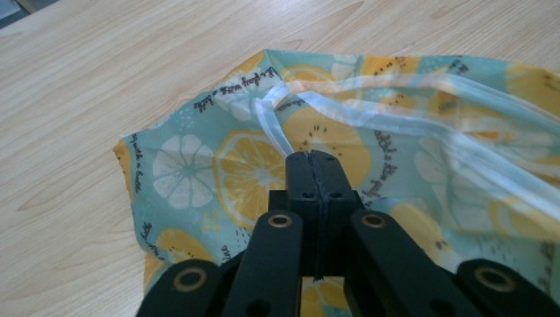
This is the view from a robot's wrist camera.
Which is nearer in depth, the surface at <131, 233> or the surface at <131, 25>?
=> the surface at <131, 233>
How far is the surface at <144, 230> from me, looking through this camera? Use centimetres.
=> 16.7 cm
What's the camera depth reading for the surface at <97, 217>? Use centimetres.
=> 20.3 cm
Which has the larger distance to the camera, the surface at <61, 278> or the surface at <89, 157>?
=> the surface at <89, 157>
